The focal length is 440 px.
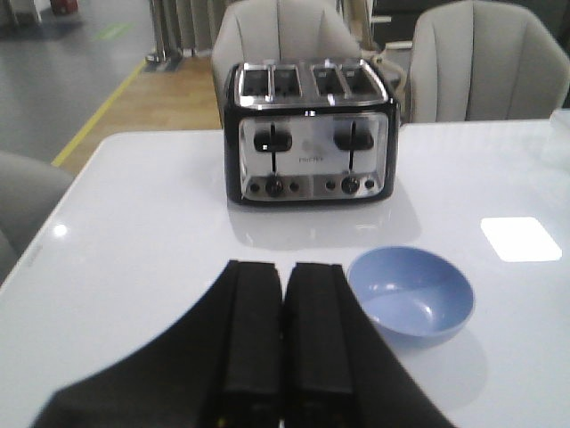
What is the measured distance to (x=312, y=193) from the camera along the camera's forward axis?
2.187ft

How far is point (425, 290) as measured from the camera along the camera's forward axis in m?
0.53

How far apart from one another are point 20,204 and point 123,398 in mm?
775

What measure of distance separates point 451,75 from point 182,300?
1.14 metres

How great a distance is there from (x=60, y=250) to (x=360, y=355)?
0.64 m

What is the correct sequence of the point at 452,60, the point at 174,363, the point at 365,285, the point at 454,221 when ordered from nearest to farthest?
the point at 174,363 < the point at 365,285 < the point at 454,221 < the point at 452,60

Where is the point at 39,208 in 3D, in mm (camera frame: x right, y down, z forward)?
(-412, 23, 737)

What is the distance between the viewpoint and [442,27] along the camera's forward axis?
4.255 feet

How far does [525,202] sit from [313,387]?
730mm

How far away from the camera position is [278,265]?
23.15 inches

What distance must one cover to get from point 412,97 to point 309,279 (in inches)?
49.49

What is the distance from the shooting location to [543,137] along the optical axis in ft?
2.91

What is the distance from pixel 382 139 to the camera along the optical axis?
628 millimetres

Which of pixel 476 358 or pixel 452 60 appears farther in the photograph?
pixel 452 60

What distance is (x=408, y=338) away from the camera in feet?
1.41

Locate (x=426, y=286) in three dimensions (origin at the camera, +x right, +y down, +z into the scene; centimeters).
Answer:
(16.9, 11.1, 52.6)

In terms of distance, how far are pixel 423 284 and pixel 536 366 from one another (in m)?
0.14

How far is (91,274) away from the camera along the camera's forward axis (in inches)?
22.99

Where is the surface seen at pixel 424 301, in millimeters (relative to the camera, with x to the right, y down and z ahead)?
(165, 128, 522)

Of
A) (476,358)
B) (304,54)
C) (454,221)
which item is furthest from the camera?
(304,54)

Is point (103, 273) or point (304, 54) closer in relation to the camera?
point (103, 273)

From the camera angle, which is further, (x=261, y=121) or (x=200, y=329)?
(x=261, y=121)

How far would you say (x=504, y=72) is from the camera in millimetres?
1343
